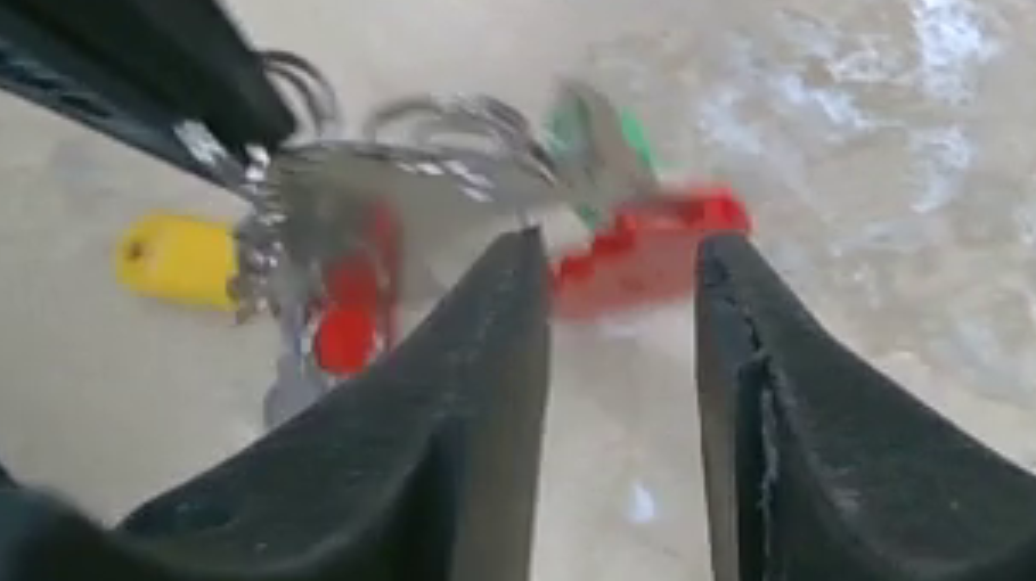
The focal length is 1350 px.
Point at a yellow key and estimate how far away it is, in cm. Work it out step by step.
Pixel: (179, 264)
Edge pixels: (173, 301), (185, 216)
Size in the image = √((185 - 173)² + (301 - 216)²) = 86 px
Physical size ≈ 2.2 cm
Distance = focal length × physical size / size in the image = 1350 × 2.2 / 86 = 34.5 cm
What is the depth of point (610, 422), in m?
0.319
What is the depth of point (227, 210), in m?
0.358
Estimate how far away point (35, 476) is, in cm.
35.6
